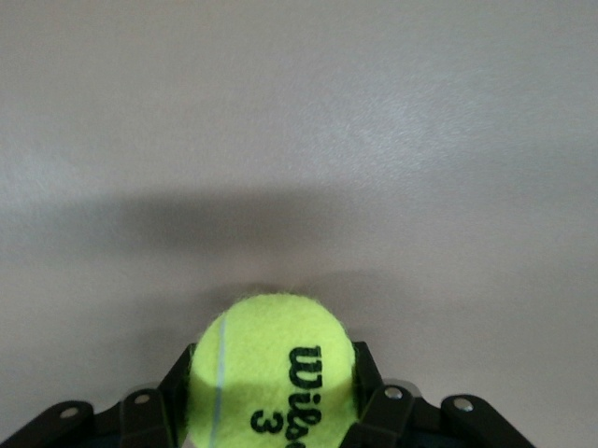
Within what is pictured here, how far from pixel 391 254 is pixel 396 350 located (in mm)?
49

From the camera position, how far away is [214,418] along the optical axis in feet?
0.371

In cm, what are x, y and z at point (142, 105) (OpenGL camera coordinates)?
(-7.3, 5.5, -16.4)

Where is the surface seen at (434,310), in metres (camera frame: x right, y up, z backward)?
(0.066, -0.042, -0.178)

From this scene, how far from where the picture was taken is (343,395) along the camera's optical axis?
118mm

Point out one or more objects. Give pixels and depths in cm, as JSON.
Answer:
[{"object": "ball", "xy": [271, 359], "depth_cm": 11.7}]

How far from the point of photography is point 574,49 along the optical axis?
16.2cm

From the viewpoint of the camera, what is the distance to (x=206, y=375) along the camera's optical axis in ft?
0.389

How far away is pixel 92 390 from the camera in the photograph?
0.182 meters

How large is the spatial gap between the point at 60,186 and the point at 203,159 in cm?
6.9

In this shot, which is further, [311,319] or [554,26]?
[554,26]

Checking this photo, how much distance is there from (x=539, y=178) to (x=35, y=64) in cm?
23.8

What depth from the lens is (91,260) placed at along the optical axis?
0.174m

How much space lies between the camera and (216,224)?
0.172 m

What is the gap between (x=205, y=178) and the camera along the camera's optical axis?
16.9 centimetres

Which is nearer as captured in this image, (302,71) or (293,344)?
(293,344)

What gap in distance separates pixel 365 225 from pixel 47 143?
154 mm

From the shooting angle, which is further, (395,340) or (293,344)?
(395,340)
